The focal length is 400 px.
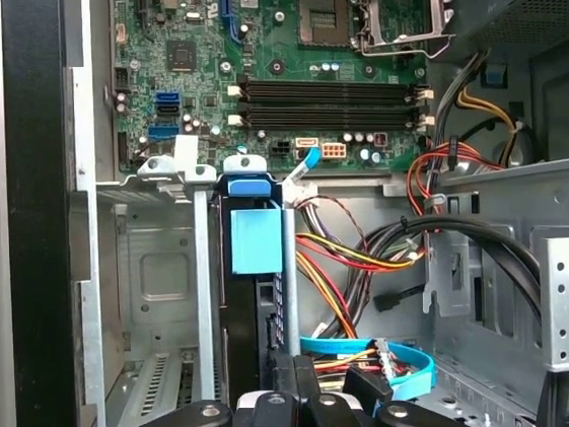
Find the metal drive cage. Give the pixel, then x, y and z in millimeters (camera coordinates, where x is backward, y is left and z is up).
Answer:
(146, 275), at (-297, 104, -47)

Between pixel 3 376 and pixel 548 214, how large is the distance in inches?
14.62

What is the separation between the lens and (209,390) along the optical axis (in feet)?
0.52

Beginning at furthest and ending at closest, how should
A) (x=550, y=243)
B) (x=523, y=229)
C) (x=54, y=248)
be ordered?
1. (x=523, y=229)
2. (x=550, y=243)
3. (x=54, y=248)

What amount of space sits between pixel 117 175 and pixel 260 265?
0.17 metres

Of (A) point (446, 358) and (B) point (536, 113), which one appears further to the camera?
(B) point (536, 113)

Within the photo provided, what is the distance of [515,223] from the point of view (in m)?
0.24

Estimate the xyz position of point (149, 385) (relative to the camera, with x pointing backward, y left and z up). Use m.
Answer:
(-0.230, 0.079, -0.101)

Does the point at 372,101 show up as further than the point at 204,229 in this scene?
Yes

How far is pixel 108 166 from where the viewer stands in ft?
0.86

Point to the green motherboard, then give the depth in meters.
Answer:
[279,60], 0.305 meters

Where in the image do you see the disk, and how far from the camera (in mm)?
(246,324), 163 mm

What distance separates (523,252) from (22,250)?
241 mm

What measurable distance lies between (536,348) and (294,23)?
0.890ft

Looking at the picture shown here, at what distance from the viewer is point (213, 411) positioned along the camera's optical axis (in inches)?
4.00

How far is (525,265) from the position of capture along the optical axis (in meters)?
0.23

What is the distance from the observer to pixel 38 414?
12.7cm

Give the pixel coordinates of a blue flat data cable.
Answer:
(421, 366)

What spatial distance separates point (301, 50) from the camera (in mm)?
309

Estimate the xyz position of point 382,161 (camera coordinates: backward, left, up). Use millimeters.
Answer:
(-321, -78, 41)

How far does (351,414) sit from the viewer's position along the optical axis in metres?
0.10
